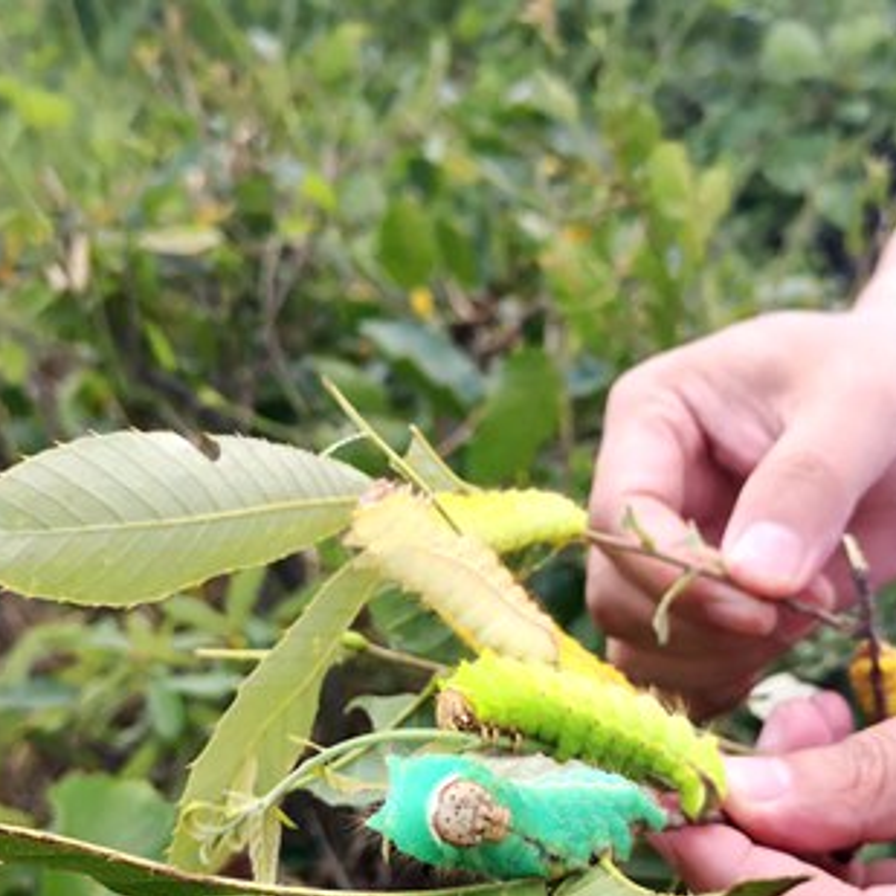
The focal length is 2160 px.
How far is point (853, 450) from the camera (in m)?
0.622
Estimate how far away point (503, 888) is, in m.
0.460
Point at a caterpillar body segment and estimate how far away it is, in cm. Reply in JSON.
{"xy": [511, 813], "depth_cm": 45.1}
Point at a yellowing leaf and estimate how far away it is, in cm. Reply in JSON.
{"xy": [146, 514], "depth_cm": 44.2}
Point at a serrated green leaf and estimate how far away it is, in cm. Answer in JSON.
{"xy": [207, 888], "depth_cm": 41.5}
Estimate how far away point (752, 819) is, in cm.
52.3
